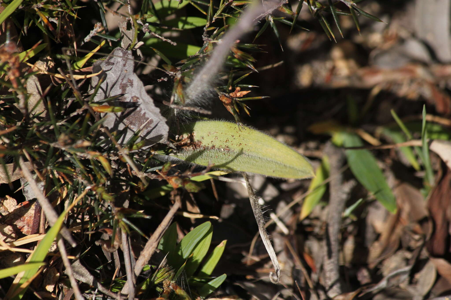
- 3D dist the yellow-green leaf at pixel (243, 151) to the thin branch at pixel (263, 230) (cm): 3.8
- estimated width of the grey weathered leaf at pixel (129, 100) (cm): 2.3
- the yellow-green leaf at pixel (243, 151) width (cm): 2.1
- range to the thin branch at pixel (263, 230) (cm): 16.2
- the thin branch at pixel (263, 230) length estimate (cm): 5.2
